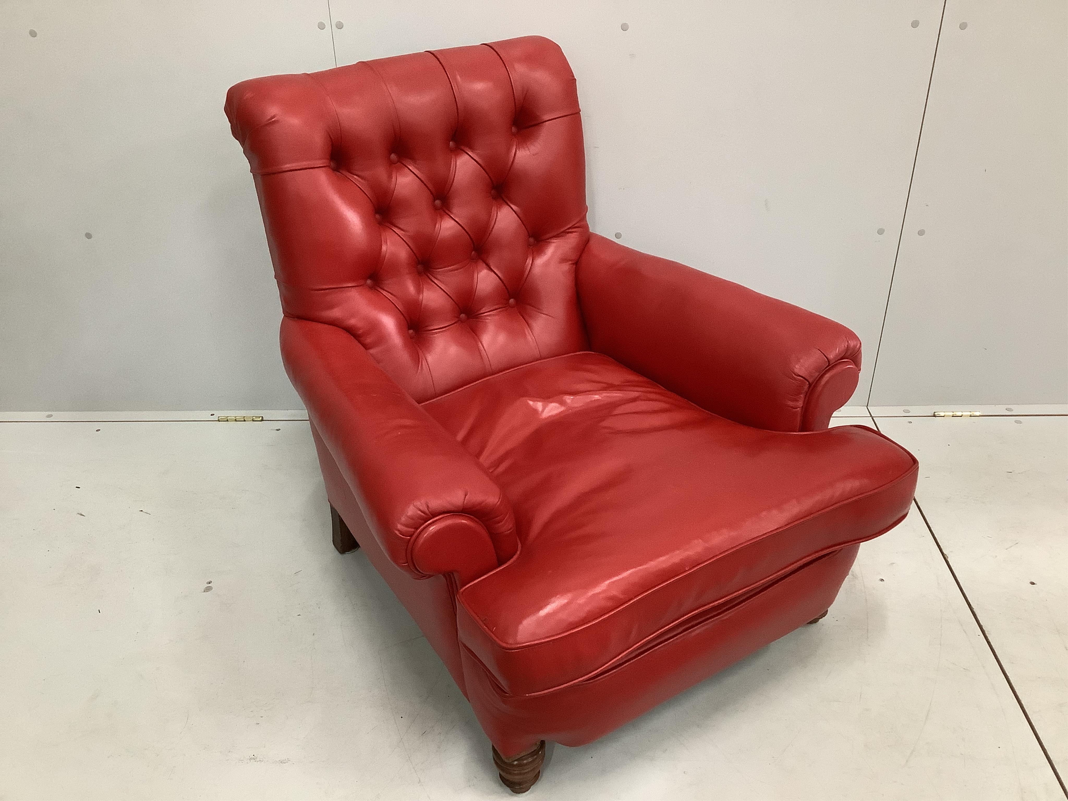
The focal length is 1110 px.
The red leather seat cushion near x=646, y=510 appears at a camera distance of 145.9 centimetres.
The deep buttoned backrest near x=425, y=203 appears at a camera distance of 180.8 centimetres.
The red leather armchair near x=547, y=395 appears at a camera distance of 176.2 centimetres.
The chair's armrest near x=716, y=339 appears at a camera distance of 169.9 centimetres.
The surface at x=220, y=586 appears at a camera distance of 190.5 centimetres.
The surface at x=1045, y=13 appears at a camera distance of 192.8 centimetres.
